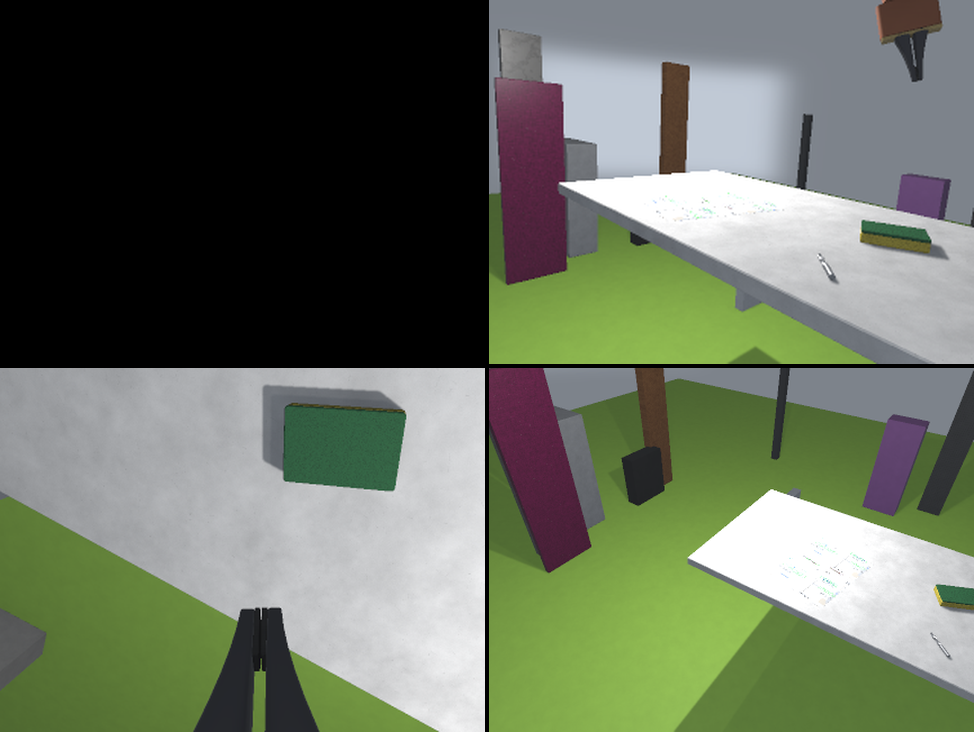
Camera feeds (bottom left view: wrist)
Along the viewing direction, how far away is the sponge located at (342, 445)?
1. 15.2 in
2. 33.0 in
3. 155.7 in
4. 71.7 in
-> 1
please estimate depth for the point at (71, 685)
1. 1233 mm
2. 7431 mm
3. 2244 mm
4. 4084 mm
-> 3
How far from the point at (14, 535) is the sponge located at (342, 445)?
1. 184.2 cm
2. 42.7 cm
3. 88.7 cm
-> 1
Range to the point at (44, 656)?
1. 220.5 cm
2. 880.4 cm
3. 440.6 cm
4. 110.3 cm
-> 1
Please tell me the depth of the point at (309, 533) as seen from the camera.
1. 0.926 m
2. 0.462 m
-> 2
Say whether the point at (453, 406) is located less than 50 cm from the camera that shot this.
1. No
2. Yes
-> 2
